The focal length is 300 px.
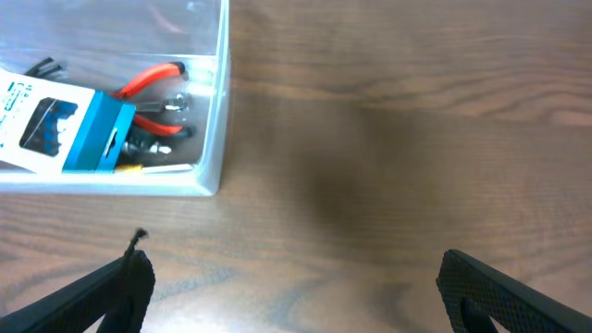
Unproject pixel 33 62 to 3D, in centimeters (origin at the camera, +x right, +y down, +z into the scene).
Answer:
(-28.4, -11.2, 32.5)

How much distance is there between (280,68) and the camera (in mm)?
343

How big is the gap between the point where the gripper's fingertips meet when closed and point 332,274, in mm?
192

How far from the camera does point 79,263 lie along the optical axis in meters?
0.26

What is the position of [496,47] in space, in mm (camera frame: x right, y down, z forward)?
(253, -146, 370)

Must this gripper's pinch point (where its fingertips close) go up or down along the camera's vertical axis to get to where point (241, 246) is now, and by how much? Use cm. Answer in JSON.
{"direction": "down", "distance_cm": 4.0}

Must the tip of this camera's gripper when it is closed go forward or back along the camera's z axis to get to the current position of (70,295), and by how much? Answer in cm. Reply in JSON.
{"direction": "back", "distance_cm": 3.0}

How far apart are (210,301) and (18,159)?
0.20 m

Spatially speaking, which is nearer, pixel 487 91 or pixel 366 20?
pixel 487 91

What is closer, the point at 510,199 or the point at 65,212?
the point at 65,212

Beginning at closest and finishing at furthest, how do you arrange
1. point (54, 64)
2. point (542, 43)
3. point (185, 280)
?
point (185, 280)
point (54, 64)
point (542, 43)

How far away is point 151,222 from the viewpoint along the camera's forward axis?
0.28 m

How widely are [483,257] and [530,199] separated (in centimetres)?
8.5

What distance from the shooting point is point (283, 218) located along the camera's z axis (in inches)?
11.29

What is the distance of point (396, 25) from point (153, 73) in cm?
29.3

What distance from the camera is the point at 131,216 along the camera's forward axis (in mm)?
279

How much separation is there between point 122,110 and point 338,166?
0.675 feet

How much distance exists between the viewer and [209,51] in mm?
344

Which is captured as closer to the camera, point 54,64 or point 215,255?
point 215,255

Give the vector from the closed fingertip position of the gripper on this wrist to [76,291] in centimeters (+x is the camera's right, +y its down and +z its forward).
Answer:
(-4.8, -0.7, -2.9)

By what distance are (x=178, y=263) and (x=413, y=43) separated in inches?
14.07

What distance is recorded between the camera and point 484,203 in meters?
0.30

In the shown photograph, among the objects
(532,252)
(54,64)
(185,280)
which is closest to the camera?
(185,280)

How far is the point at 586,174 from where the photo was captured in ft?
1.05

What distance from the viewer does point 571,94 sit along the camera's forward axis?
0.35 metres

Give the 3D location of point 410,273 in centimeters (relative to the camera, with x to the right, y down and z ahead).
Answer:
(10.8, 10.0, 27.6)

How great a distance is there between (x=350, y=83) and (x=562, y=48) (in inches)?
11.12
